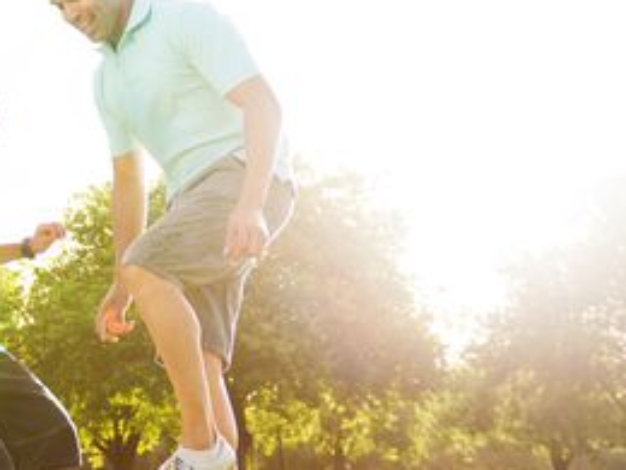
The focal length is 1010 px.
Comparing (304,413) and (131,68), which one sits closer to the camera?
(131,68)

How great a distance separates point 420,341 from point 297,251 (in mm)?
5502

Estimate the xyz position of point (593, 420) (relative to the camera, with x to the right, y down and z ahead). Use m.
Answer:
(11.36, 7.59, 43.12)

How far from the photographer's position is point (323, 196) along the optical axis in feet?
119

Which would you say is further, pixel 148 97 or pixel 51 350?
pixel 51 350

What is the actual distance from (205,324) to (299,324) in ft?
92.2

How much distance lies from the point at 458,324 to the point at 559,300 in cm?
402

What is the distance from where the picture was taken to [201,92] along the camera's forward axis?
5.29 meters

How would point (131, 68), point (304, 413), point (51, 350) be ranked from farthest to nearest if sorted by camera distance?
point (304, 413)
point (51, 350)
point (131, 68)

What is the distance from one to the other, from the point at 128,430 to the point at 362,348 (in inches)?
537

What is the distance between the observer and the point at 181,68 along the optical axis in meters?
5.24

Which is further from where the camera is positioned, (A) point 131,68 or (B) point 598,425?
(B) point 598,425

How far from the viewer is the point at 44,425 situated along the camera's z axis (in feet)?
16.3

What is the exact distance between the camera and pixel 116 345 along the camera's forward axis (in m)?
33.1

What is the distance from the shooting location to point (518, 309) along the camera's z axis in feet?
137

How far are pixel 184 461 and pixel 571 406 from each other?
38.6 meters

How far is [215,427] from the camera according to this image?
5.08m

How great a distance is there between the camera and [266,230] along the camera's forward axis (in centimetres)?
489

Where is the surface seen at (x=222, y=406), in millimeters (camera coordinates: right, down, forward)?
(-502, 929, 5494)

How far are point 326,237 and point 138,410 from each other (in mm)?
11844

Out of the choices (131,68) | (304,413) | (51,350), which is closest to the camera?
(131,68)

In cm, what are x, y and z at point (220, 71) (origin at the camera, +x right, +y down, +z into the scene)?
(-47, -82, 503)

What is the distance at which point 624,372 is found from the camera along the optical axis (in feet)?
133
